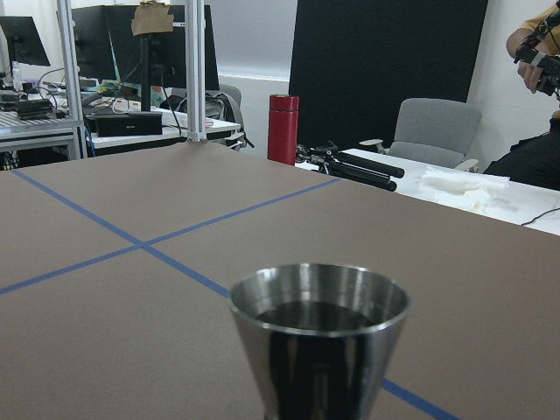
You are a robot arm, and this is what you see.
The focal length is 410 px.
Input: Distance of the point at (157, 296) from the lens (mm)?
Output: Around 358 mm
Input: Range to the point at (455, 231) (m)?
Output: Around 0.529 m
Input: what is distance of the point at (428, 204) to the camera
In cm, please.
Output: Around 62.5 cm
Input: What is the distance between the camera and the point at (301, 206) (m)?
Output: Around 0.591 m
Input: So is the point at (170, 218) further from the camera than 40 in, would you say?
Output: No
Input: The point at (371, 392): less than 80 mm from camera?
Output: No
